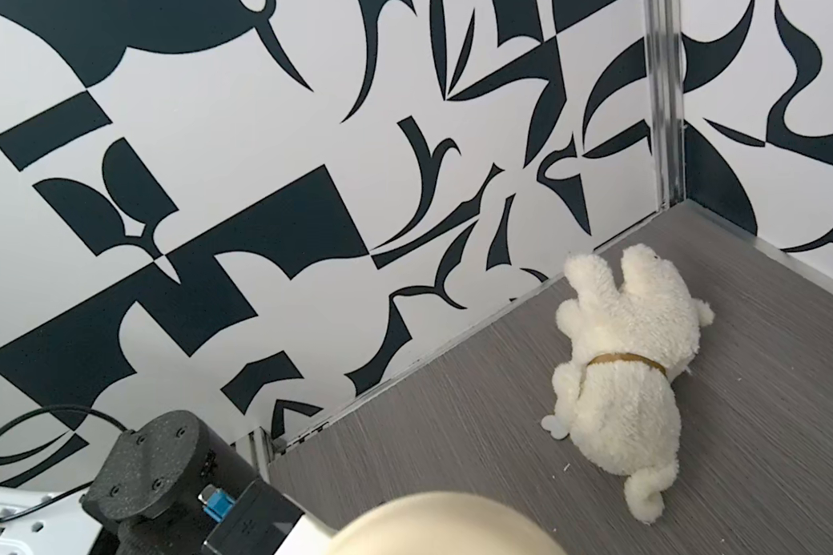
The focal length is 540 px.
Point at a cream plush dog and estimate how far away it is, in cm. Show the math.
Pixel: (633, 330)
Edges: (598, 466), (650, 248)
Size in pixels = sqrt((650 - 598)^2 + (466 - 248)^2) = 224 px
True size ≈ 23.4 cm
Depth = focal length * true size / size in pixels = 540 * 23.4 / 224 = 56.4 cm
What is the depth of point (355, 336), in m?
0.788
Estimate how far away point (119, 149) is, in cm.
54.7
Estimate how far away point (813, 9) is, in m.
0.538
